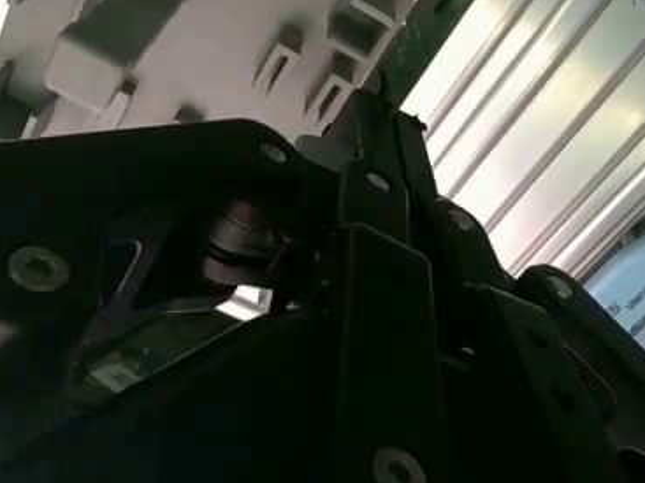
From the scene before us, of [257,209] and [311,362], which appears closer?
[311,362]

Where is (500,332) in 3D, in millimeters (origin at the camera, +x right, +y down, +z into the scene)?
(24, 12, 95)

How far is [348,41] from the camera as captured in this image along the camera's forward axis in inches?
14.75

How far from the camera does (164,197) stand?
0.095m

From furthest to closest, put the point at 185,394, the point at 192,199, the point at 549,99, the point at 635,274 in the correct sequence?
1. the point at 635,274
2. the point at 549,99
3. the point at 192,199
4. the point at 185,394

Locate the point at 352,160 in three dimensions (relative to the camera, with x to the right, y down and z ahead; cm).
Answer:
(0.5, -1.5, 12.6)

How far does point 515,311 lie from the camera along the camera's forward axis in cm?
10.1

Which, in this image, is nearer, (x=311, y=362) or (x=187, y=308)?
(x=311, y=362)

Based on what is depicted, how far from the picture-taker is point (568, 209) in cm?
48.6

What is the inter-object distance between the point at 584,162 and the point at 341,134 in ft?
1.168

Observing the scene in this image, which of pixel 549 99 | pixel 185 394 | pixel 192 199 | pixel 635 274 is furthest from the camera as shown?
pixel 635 274

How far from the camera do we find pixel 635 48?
1.345 feet

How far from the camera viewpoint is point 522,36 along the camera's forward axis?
410 millimetres

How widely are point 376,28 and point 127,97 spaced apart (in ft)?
0.538

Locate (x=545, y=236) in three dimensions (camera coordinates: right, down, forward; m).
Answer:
(0.161, -0.004, 0.501)

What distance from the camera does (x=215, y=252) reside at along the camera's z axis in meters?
0.111

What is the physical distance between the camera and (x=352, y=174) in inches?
4.75

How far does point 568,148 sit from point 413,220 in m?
0.361

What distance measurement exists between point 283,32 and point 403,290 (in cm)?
34.1

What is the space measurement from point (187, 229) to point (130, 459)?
0.158 feet

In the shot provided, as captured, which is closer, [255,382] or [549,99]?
[255,382]

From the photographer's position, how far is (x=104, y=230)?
0.083m
